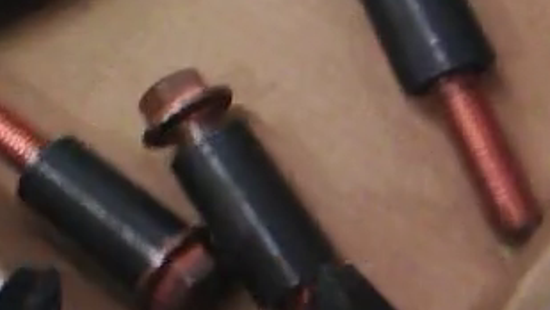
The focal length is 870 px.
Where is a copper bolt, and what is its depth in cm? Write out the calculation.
Pixel: (497, 171)
Edge pixels: (453, 76), (526, 238)
Apparent size = √((526 - 453)² + (238 - 76)²) = 178 px
Actual size ≈ 3.1 cm
Depth = focal length · actual size / apparent size = 870 · 3.1 / 178 = 15.2 cm
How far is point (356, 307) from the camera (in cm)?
9.7
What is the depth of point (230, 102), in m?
0.170
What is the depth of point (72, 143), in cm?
17.0
